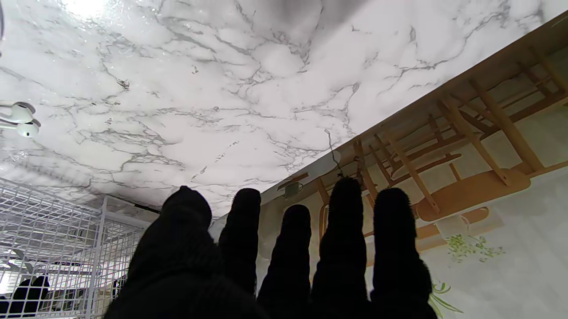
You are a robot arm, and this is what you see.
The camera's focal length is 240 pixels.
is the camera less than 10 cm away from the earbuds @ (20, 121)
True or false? false
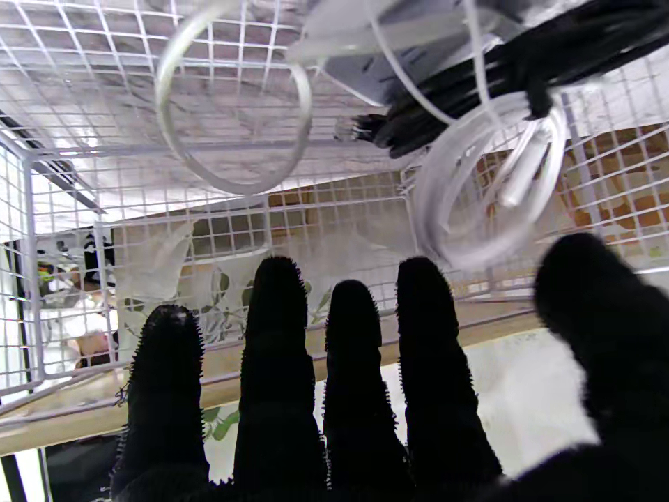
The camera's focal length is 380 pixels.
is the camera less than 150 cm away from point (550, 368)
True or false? true
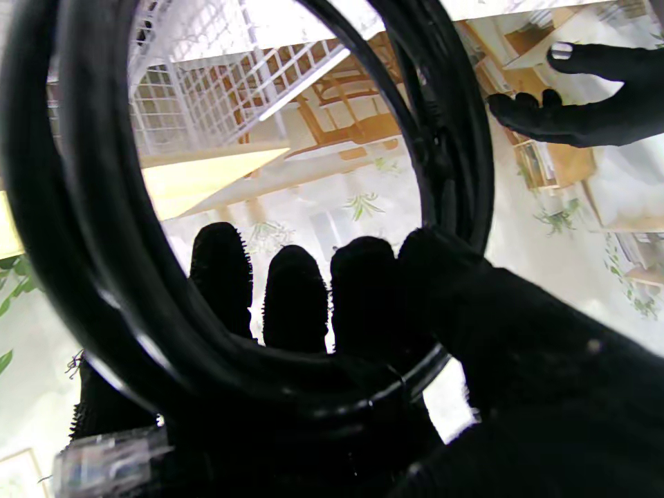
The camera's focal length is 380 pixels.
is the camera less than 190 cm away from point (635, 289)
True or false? true
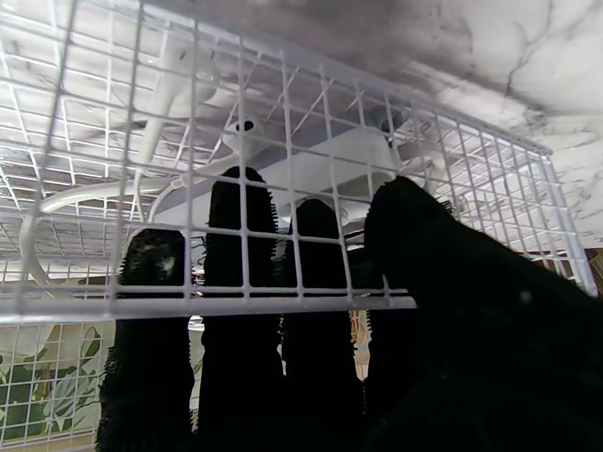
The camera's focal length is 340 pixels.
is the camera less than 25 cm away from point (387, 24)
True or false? true
